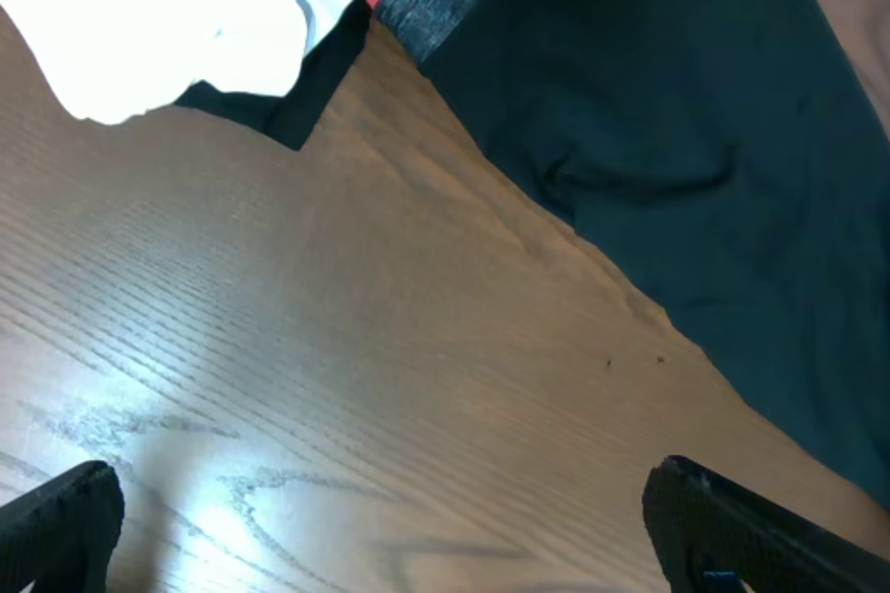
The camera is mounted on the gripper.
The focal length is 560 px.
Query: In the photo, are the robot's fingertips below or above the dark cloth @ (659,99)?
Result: The robot's fingertips appear below the dark cloth @ (659,99) in the photo.
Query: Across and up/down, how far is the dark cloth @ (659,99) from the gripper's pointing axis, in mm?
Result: Move the gripper 169 mm right and 27 mm up.
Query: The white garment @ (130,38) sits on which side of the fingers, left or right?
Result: My answer: left.
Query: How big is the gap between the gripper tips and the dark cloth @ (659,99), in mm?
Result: I estimate 339 mm.
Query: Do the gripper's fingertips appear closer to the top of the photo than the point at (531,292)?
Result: No.
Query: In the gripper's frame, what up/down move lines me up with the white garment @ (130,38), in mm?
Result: The gripper should go 64 mm up.
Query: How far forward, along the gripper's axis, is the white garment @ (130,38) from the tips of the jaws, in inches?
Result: Close to 8 in.
